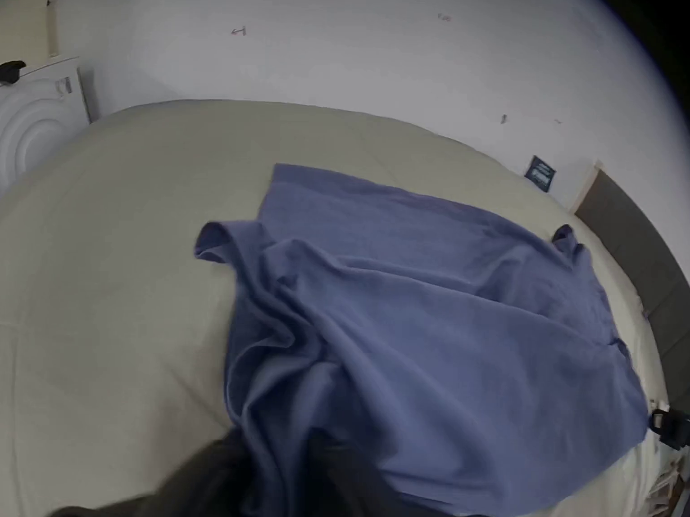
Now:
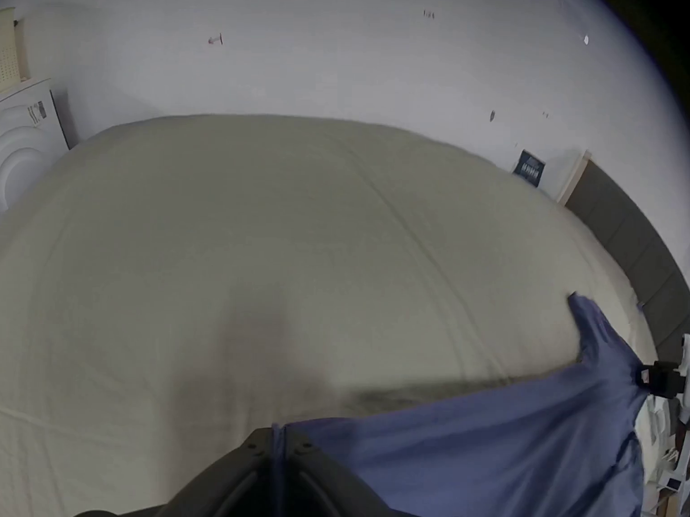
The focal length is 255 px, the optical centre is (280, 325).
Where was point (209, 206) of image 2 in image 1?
[216, 162]
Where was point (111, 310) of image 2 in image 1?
[113, 234]
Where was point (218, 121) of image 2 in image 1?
[235, 104]
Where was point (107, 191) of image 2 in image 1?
[124, 153]
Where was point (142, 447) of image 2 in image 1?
[113, 345]
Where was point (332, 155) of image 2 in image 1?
[338, 133]
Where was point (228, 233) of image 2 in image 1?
[230, 180]
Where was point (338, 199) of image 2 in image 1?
[339, 163]
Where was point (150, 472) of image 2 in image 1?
[114, 369]
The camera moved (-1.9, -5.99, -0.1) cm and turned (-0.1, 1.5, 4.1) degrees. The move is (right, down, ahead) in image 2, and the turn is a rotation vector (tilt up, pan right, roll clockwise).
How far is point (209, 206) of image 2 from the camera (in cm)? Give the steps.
Same point in image 1: (216, 162)
Lens distortion: too large to triangulate
Estimated depth ≈ 27.1 cm
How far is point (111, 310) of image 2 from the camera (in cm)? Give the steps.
Same point in image 1: (113, 234)
Lens distortion: too large to triangulate
Estimated depth ≈ 19.3 cm
